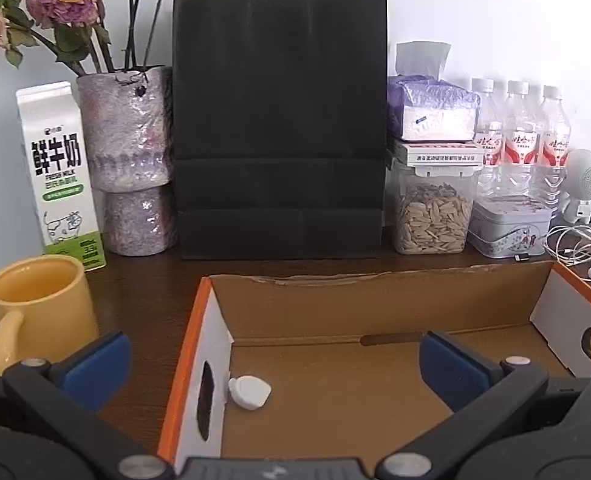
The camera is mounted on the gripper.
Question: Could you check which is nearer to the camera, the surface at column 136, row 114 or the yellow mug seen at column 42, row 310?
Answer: yellow mug seen at column 42, row 310

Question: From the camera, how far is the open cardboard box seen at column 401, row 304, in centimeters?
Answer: 38.9

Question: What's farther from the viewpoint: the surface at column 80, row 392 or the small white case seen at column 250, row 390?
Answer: small white case seen at column 250, row 390

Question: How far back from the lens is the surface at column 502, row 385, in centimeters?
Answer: 8.5

